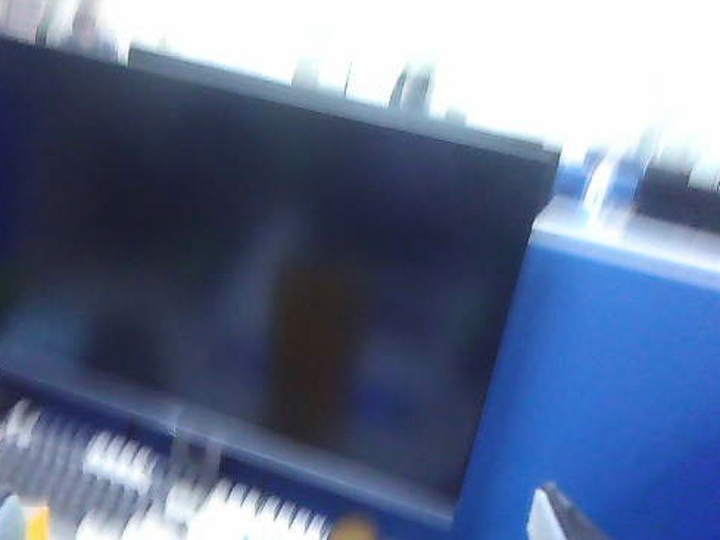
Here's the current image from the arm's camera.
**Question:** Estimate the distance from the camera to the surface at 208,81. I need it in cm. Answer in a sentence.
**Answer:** That's 61.2 centimeters.

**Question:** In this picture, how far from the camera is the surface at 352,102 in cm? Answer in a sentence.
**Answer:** I'd say 58.4 centimeters.

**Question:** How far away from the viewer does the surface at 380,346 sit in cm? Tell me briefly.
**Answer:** 64.0 centimeters.

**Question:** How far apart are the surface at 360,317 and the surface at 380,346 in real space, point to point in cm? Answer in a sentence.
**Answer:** I get 3.4 centimeters.

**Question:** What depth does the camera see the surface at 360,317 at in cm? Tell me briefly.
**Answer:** 63.7 centimeters from the camera.

